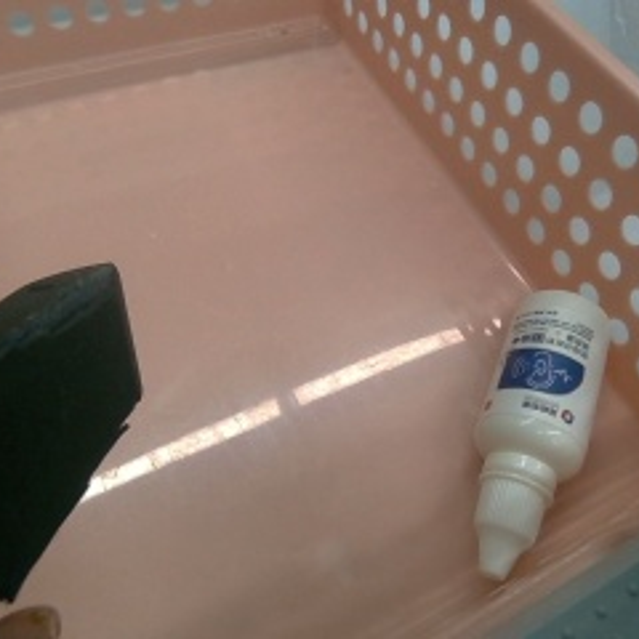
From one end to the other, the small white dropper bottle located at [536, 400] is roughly 0.082 m.
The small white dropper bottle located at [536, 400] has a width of 0.029 m.
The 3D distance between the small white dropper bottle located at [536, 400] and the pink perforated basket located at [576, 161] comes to 0.073 m.
